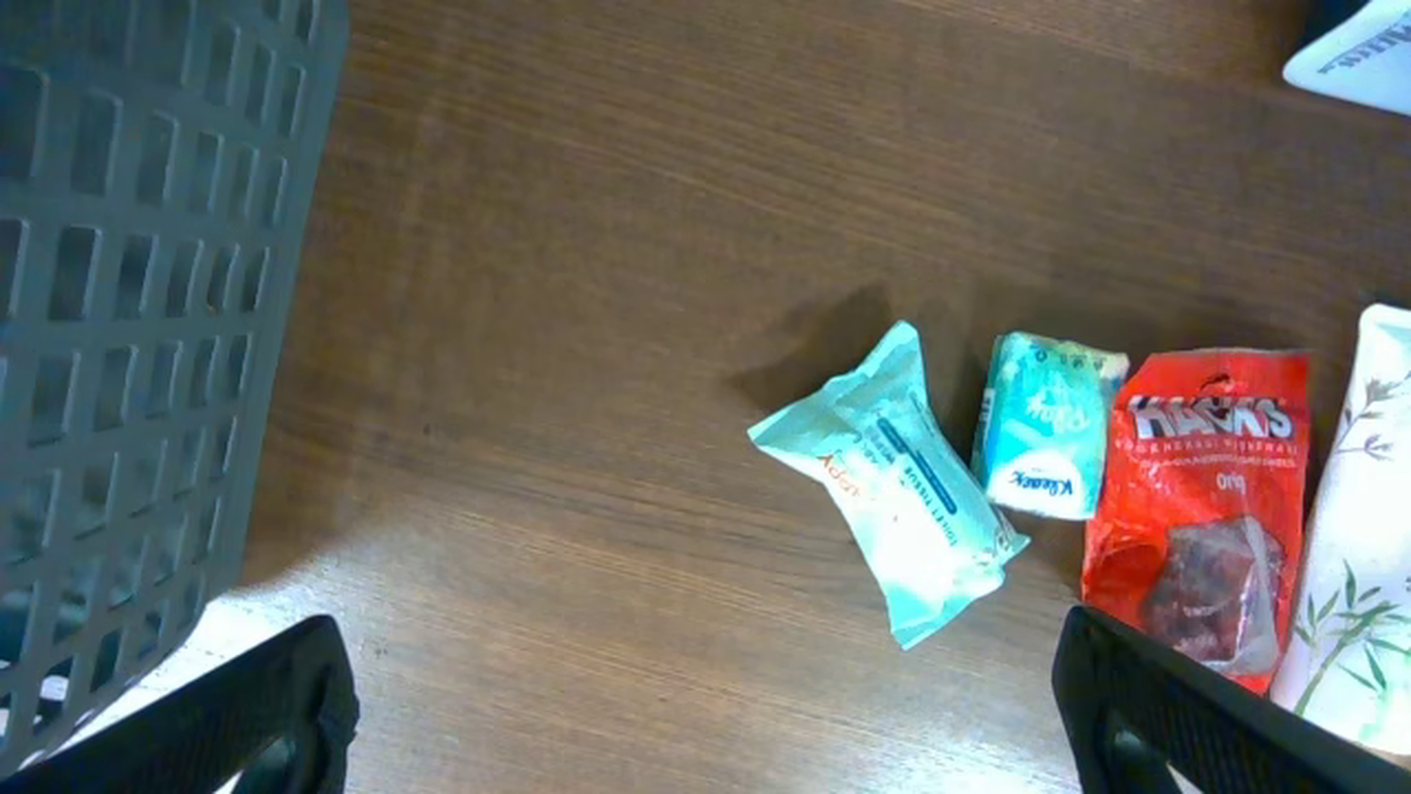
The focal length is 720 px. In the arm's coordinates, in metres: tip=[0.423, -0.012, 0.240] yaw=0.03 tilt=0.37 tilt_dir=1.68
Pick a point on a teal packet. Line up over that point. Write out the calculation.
Teal packet: at (854, 437)
Going straight down, the gripper lands at: (722, 424)
Gap right in the picture ≈ 0.056 m
Gap up in the picture ≈ 0.000 m
Picture right, in the arm's axes = (cos(yaw), sin(yaw)) = (cos(0.03), sin(0.03)) = (1.000, 0.030)
Picture up, in the arm's axes = (-sin(yaw), cos(yaw)) = (-0.030, 1.000)
Move = gap right × picture right + gap up × picture up = 0.056 × (1.000, 0.030) + 0.000 × (-0.030, 1.000) = (0.056, 0.002) m
Target = tip + move = (0.423, -0.012) + (0.056, 0.002) = (0.479, -0.010) m
Length of the move = √(0.056² + 0.002²) = 0.056 m
Lined up already (within 0.02 m)? 0.056 ≥ 0.02, so no
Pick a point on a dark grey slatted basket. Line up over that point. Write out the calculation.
Dark grey slatted basket: at (164, 91)
Going straight down, the gripper lands at: (722, 424)
Gap right in the picture ≈ -0.168 m
Gap up in the picture ≈ 0.115 m
Picture right, in the arm's axes = (cos(yaw), sin(yaw)) = (cos(0.03), sin(0.03)) = (1.000, 0.030)
Picture up, in the arm's axes = (-sin(yaw), cos(yaw)) = (-0.030, 1.000)
Move = gap right × picture right + gap up × picture up = -0.168 × (1.000, 0.030) + 0.115 × (-0.030, 1.000) = (-0.171, 0.110) m
Target = tip + move = (0.423, -0.012) + (-0.171, 0.110) = (0.252, 0.098) m
Length of the move = √((-0.171)² + 0.110²) = 0.203 m
Lined up already (within 0.02 m)? 0.203 ≥ 0.02, so no
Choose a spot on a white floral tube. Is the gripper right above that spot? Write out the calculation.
White floral tube: at (1345, 673)
Going straight down, the gripper lands at: (722, 424)
Gap right in the picture ≈ 0.271 m
Gap up in the picture ≈ -0.100 m
Picture right, in the arm's axes = (cos(yaw), sin(yaw)) = (cos(0.03), sin(0.03)) = (1.000, 0.030)
Picture up, in the arm's axes = (-sin(yaw), cos(yaw)) = (-0.030, 1.000)
Move = gap right × picture right + gap up × picture up = 0.271 × (1.000, 0.030) + (-0.100) × (-0.030, 1.000) = (0.274, -0.092) m
Target = tip + move = (0.423, -0.012) + (0.274, -0.092) = (0.697, -0.104) m
Length of the move = √(0.274² + (-0.092)²) = 0.289 m
Lined up (within 0.02 m)? 0.289 ≥ 0.02, so no
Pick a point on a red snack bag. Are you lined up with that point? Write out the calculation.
Red snack bag: at (1198, 521)
Going straight down, the gripper lands at: (722, 424)
Gap right in the picture ≈ 0.205 m
Gap up in the picture ≈ -0.035 m
Picture right, in the arm's axes = (cos(yaw), sin(yaw)) = (cos(0.03), sin(0.03)) = (1.000, 0.030)
Picture up, in the arm's axes = (-sin(yaw), cos(yaw)) = (-0.030, 1.000)
Move = gap right × picture right + gap up × picture up = 0.205 × (1.000, 0.030) + (-0.035) × (-0.030, 1.000) = (0.206, -0.029) m
Target = tip + move = (0.423, -0.012) + (0.206, -0.029) = (0.629, -0.041) m
Length of the move = √(0.206² + (-0.029)²) = 0.208 m
Lined up (within 0.02 m)? 0.208 ≥ 0.02, so no
